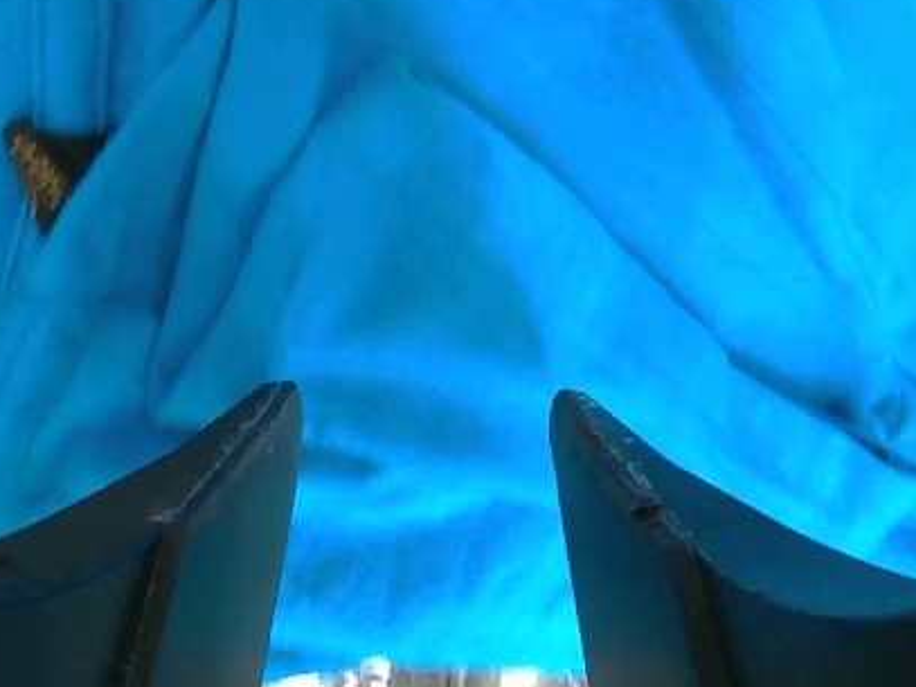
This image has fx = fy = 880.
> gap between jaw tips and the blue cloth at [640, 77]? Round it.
7cm
